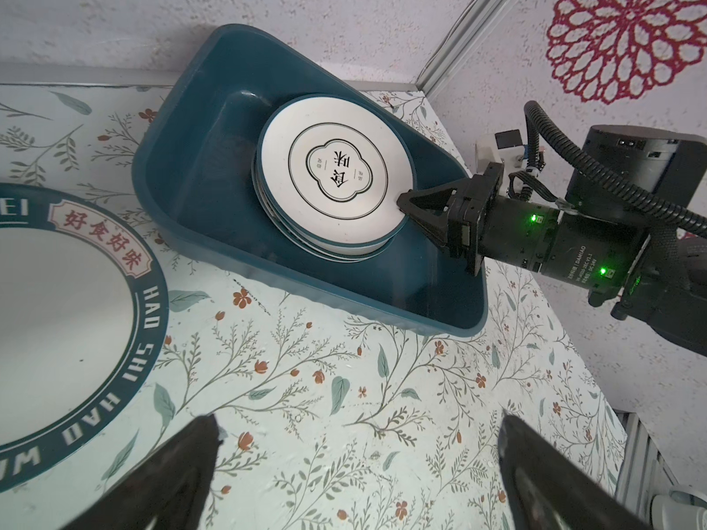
### Tell me: is the dark teal plastic bin at [413, 289] closer to or farther from the camera than the plate at [64, 305]? Return JSON.
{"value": "farther"}

### Would a person carrying the plate at [64, 305] over to the dark teal plastic bin at [413, 289] have to move it toward the right or the left side of the photo? Return JSON.
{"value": "right"}

